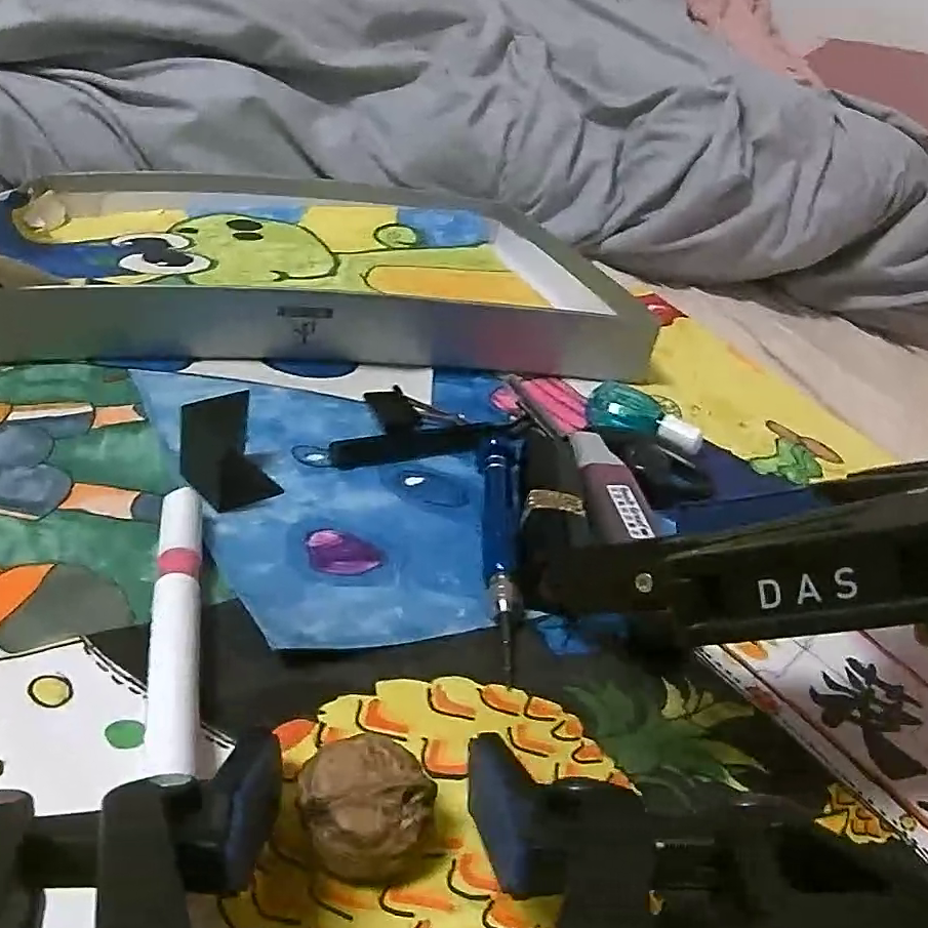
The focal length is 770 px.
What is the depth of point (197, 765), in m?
0.16
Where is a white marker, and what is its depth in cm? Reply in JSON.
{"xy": [177, 641], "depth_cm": 18.1}
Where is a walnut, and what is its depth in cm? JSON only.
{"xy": [367, 820], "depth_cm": 13.4}
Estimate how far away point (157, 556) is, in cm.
20.9
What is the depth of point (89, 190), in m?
0.47
